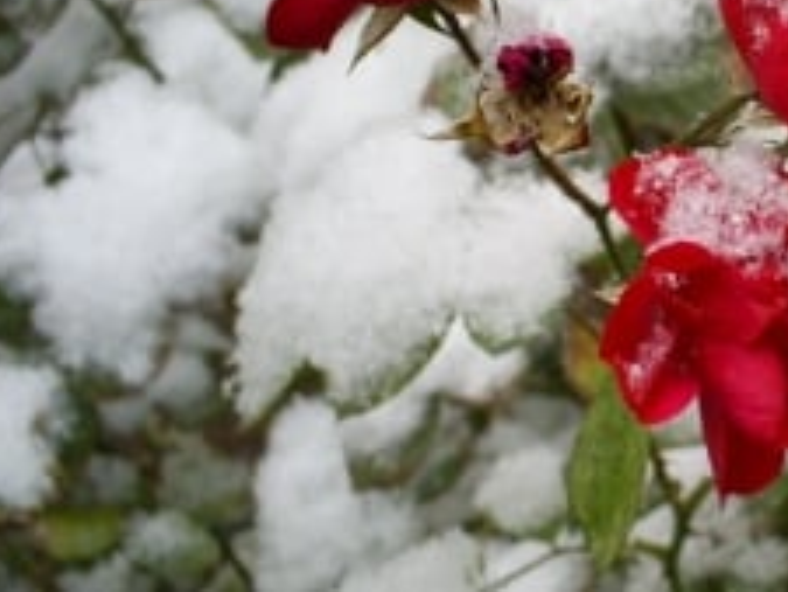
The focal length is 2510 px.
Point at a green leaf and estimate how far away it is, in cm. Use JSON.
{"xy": [607, 474], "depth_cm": 54.8}
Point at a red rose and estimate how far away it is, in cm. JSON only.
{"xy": [740, 306], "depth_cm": 47.1}
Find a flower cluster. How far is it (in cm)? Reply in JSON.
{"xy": [695, 218], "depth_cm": 48.3}
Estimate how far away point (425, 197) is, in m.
0.628
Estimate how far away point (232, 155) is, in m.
0.737
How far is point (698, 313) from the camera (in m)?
0.474
